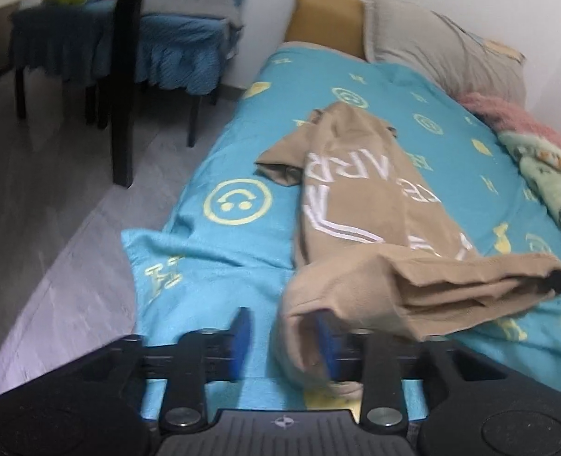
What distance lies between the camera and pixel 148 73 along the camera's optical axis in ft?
3.022

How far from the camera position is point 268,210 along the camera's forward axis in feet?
1.193

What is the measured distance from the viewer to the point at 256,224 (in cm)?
34.6

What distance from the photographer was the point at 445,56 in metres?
0.929

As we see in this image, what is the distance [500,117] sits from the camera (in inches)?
34.19

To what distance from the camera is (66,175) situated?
862 millimetres

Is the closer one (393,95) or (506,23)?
(393,95)

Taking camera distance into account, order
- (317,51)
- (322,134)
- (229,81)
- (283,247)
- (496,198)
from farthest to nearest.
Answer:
(229,81) → (317,51) → (496,198) → (322,134) → (283,247)

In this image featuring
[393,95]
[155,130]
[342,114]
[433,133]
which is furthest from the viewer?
[155,130]

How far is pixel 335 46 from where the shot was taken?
40.08 inches

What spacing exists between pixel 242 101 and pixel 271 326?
476mm

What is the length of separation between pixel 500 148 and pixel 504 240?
20.58 inches

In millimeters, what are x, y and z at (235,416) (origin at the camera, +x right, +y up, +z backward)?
(-9, -37, -60)

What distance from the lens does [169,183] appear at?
953mm

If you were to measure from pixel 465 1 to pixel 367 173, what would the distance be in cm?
118.4

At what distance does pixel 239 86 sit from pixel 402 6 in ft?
2.393

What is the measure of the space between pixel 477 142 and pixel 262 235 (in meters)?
0.736

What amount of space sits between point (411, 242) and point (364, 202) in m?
0.056

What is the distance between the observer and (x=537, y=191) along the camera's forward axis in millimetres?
677

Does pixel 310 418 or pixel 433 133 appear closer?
pixel 310 418

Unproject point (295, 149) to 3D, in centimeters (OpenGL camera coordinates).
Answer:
(1.7, 9.0, -38.9)

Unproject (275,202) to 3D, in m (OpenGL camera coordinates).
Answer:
(-0.006, 0.028, -0.375)

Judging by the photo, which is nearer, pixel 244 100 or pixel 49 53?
pixel 244 100
